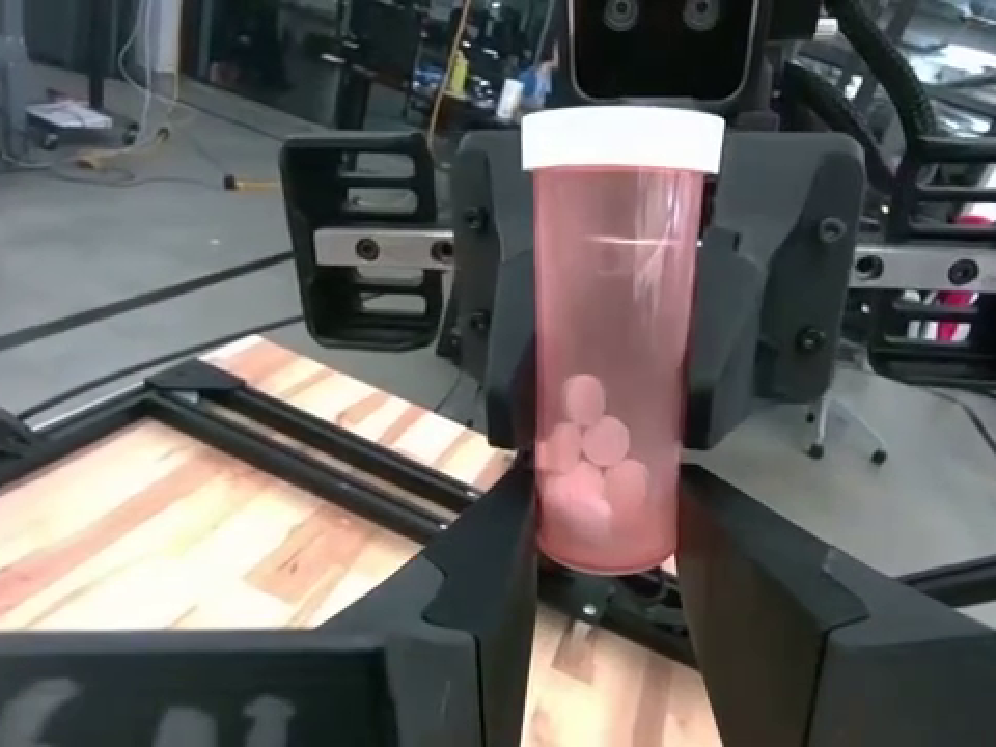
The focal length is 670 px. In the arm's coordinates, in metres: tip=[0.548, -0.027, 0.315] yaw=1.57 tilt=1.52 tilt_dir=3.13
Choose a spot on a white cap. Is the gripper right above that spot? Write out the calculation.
White cap: pixel (582, 135)
Spot straight below the gripper: (601, 497)
Error right in the image ≈ -0.021 m
Error up in the image ≈ -0.001 m
Image right, in the arm's axes = (cos(yaw), sin(yaw)) = (cos(1.57), sin(1.57)) = (0.001, 1.000)
Image up, in the arm's axes = (-sin(yaw), cos(yaw)) = (-1.000, 0.001)
Move = error right * image right + error up * image up = -0.021 * (0.001, 1.000) + (-0.001) * (-1.000, 0.001) = (0.001, -0.021) m
Target = tip + move = (0.548, -0.027) + (0.001, -0.021) = (0.549, -0.048) m
Distance to move = sqrt(0.001^2 + (-0.021)^2) = 0.021 m
Lined up (within 0.02 m)? 0.021 >= 0.02, so no
